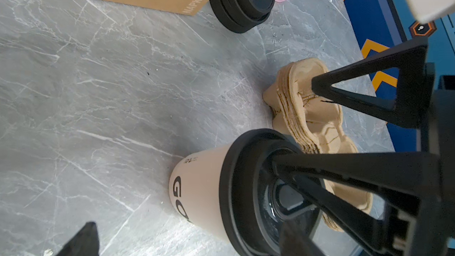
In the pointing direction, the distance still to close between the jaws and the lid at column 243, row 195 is 0.05 metres.
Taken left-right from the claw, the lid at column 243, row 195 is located 0.03 metres right.
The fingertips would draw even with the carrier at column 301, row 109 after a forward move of 0.20 metres.
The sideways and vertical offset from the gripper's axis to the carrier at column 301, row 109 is 0.14 metres right and 0.06 metres down.
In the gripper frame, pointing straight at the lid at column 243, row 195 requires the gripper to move down.
